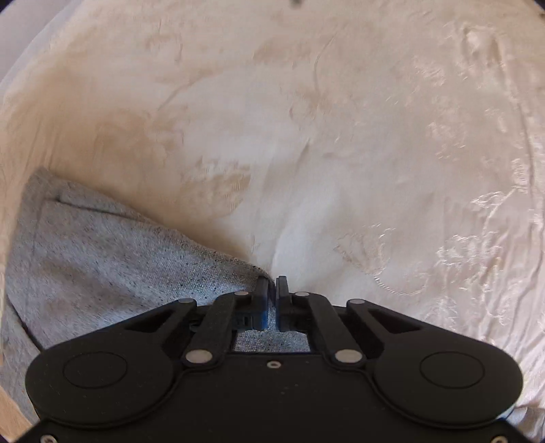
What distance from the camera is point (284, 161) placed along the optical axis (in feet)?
0.65

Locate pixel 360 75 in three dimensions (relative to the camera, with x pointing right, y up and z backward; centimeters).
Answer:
(8.9, 15.2, -22.1)

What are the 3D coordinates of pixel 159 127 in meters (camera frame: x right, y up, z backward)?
(-0.103, 0.085, -0.200)

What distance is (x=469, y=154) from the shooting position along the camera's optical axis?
21.1cm

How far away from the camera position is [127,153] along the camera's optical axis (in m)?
0.20

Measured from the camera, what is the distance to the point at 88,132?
0.20 metres

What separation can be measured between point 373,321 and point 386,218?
0.13 meters

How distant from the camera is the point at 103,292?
0.509 ft

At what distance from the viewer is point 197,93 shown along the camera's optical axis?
0.679 ft

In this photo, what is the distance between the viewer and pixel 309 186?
0.20 metres

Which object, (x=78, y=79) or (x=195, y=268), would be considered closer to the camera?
(x=195, y=268)

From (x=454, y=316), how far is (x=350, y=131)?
19.7 centimetres

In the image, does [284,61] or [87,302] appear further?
[284,61]

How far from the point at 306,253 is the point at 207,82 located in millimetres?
180

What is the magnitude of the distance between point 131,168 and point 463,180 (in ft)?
1.04

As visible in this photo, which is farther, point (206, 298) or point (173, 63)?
point (173, 63)

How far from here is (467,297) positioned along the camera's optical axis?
0.18m

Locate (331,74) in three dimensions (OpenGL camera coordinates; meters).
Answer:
(0.056, 0.147, -0.219)

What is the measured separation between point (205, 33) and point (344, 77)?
16.4 centimetres

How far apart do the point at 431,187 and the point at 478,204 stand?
67 mm

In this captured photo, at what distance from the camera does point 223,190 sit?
19.3 cm
